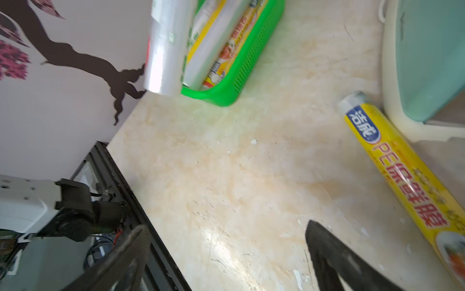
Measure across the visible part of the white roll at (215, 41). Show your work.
Actual size: about 4.6 cm
Edge pixels: (205, 35), (223, 46)
Size in the image = sqrt((223 - 205)^2 + (46 - 35)^2) = 21 px
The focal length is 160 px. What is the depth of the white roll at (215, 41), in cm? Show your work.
Depth = focal length * actual size / size in the image = 160 * 4.6 / 21 = 35.0 cm
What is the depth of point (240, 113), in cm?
36.1
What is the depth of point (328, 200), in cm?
24.0
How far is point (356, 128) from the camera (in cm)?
23.2
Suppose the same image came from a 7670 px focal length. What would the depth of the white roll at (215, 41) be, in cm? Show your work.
Depth = focal length * actual size / size in the image = 7670 * 4.6 / 21 = 1680.1 cm
